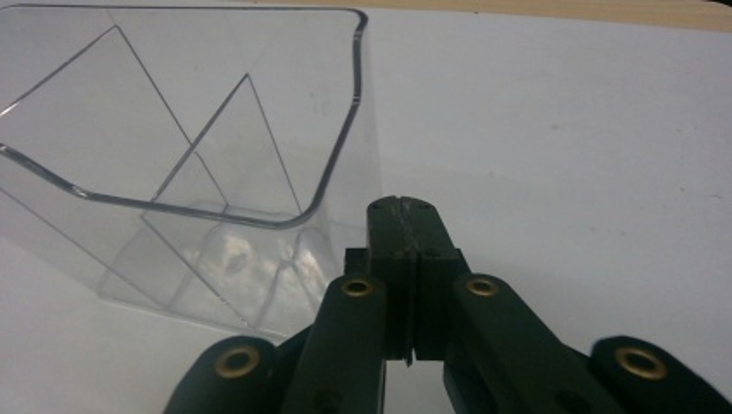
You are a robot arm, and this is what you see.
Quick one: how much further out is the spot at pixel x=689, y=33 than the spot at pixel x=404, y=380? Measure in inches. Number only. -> 4.4
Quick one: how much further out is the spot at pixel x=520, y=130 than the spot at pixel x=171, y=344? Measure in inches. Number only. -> 2.2
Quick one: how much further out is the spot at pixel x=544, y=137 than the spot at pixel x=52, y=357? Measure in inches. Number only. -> 2.0
